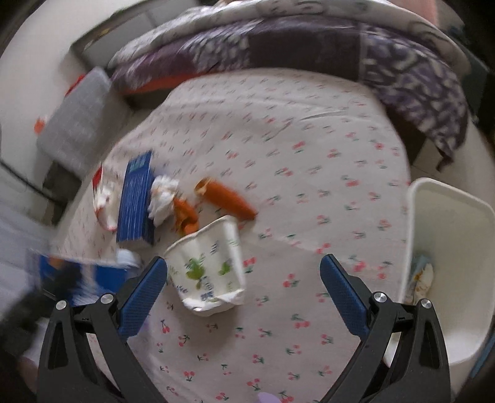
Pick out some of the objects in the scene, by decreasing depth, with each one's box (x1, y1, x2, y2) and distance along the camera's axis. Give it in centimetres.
1. red and white wrapper: [92, 165, 122, 232], 25.5 cm
2. crumpled white tissue: [148, 175, 179, 227], 22.4 cm
3. orange peel piece: [173, 197, 199, 236], 21.8 cm
4. blue box: [116, 151, 155, 250], 20.2 cm
5. crumpled white paper cup: [163, 215, 246, 317], 16.8 cm

